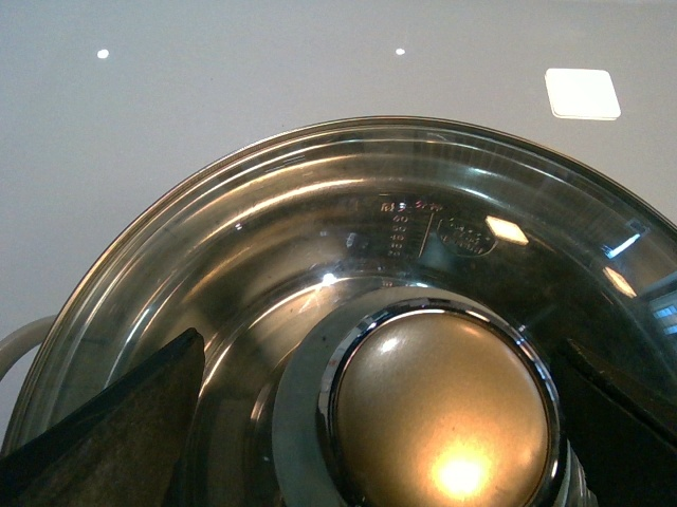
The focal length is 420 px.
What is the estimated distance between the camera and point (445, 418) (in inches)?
2.96

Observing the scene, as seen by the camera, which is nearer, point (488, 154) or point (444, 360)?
point (444, 360)

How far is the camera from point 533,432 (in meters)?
0.076

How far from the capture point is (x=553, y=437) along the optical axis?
7.8 cm

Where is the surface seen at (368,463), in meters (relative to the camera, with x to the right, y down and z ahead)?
(0.005, 0.035, 0.072)

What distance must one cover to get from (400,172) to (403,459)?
0.123 m

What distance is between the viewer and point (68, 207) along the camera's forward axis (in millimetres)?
301

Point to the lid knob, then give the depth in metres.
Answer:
(444,424), 0.075 metres

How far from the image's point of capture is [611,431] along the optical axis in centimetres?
7.9

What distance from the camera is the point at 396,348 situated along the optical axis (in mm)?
79

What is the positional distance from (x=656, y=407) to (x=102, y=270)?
15.2 centimetres

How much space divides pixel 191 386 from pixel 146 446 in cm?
1.8

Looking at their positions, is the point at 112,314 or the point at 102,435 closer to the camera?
the point at 102,435

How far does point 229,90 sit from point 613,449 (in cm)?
35.9

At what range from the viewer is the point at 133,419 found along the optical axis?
72mm

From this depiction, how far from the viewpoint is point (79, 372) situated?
134 mm

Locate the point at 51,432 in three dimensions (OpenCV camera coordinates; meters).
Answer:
(-0.046, 0.028, 0.067)
